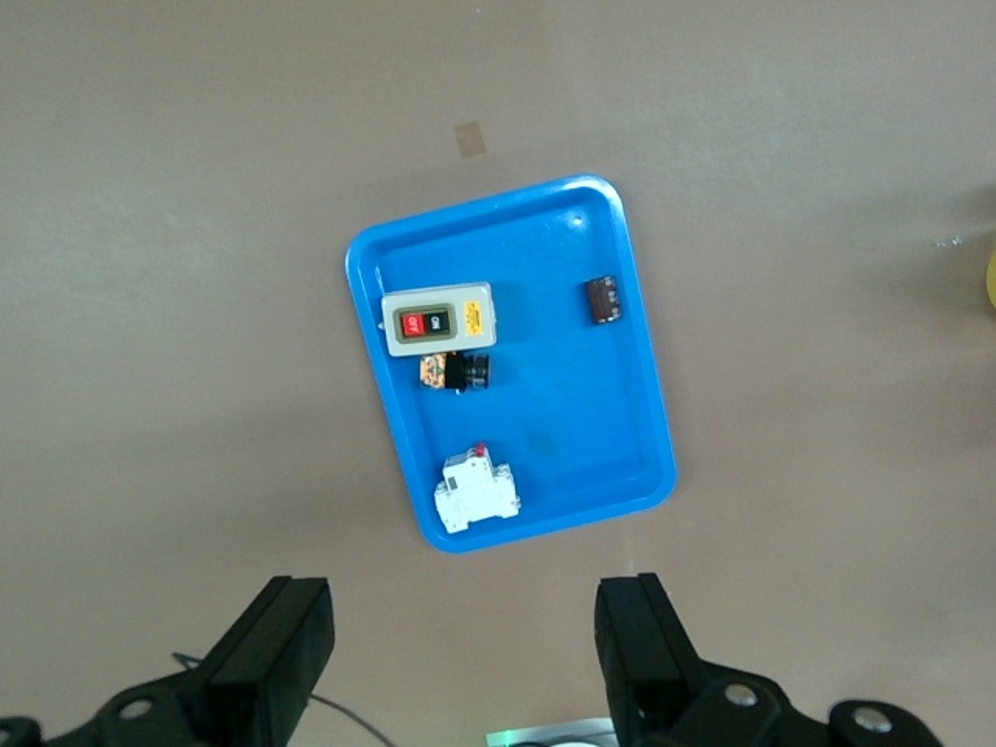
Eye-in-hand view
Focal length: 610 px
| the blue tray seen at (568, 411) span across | 26 cm |
